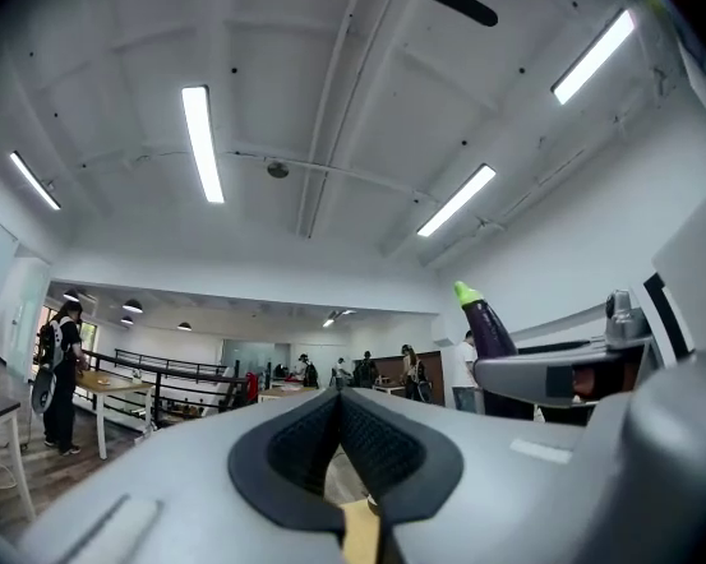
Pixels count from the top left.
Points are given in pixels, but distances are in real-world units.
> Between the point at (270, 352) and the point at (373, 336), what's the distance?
About 3.68 m.
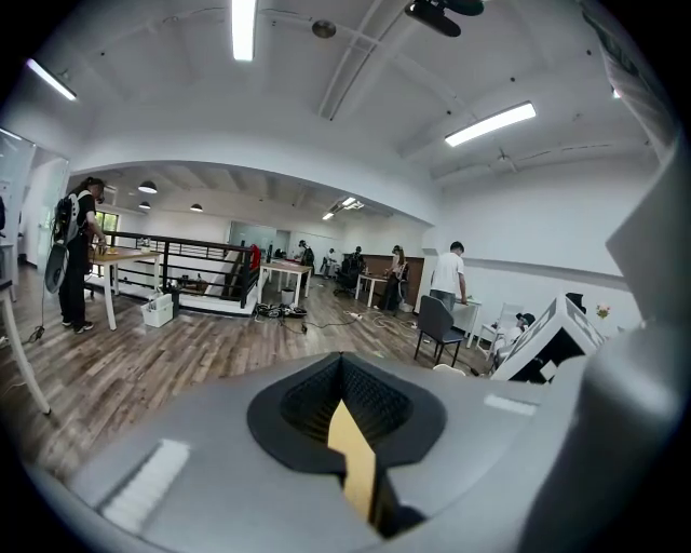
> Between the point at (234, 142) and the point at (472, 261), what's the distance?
About 4.85 m.
